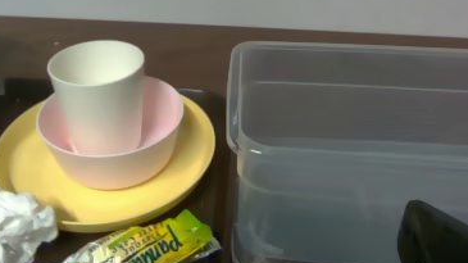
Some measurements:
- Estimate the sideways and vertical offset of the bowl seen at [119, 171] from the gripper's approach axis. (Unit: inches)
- Go 2.0 inches to the left and 4.4 inches down.
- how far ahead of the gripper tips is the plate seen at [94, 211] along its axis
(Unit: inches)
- About 6.7 inches along the axis.
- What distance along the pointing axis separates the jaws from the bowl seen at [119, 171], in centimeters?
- Still 18.3 centimeters.
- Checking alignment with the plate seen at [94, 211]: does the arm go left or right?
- Left, I think.
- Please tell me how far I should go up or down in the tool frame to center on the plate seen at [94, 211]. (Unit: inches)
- Go 5.5 inches down.
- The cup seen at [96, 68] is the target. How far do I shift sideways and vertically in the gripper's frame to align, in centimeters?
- To line the gripper up with the cup seen at [96, 68] in its own frame, it should move 7.6 centimeters to the left and 5.9 centimeters down.
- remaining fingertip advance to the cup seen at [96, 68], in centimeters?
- Close to 25.1 centimeters.
